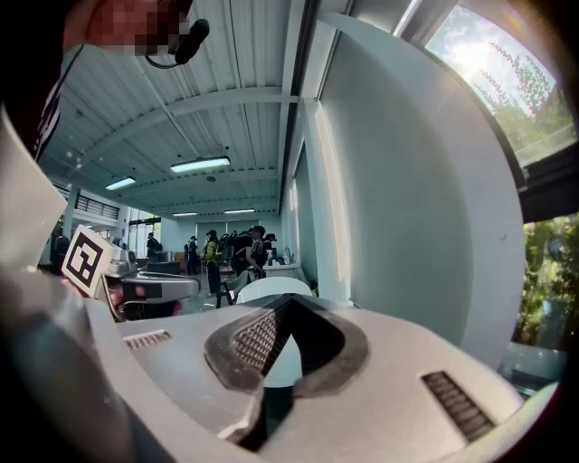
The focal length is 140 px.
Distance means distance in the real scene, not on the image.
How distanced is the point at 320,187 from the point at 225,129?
77.80 inches

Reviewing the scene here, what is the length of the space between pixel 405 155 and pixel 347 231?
59.8 cm

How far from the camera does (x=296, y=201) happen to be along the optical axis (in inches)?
108.49

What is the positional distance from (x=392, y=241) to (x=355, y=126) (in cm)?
69.1

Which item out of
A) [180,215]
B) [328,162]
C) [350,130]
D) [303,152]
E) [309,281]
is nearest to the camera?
[350,130]

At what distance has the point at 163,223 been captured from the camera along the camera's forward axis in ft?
11.55

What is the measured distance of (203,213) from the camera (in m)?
3.84

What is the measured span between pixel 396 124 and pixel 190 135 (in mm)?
2738

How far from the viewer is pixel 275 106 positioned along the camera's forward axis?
147.8 centimetres

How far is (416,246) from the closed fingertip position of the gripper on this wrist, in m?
0.54

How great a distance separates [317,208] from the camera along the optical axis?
3.458ft

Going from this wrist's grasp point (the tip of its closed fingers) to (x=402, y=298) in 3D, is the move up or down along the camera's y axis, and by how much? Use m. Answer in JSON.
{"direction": "down", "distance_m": 0.235}

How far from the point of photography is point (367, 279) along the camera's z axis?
27.06 inches

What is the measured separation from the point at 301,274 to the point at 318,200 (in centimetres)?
117.3

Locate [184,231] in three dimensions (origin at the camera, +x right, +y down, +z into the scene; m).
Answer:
(-3.385, 0.088, 3.707)

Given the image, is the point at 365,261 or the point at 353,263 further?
the point at 353,263

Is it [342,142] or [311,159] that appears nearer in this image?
[342,142]

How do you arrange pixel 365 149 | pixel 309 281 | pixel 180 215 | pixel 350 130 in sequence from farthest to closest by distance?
pixel 180 215, pixel 309 281, pixel 350 130, pixel 365 149

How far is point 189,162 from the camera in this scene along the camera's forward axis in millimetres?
1961

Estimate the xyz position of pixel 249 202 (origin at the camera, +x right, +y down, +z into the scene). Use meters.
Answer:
(-1.245, -0.815, 3.970)

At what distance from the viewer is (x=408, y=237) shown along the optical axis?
42.7 cm

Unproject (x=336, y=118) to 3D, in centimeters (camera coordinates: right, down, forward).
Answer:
(35.6, -87.5, 87.2)

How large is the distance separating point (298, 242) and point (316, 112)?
84.01 inches

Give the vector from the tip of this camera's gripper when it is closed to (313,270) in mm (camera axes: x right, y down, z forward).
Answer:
(318, 518, 1708)

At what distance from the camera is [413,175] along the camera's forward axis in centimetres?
37.5

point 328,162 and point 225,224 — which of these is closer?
point 328,162

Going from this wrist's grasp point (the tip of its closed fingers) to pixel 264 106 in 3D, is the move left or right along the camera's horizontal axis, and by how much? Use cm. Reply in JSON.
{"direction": "left", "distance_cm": 34.6}
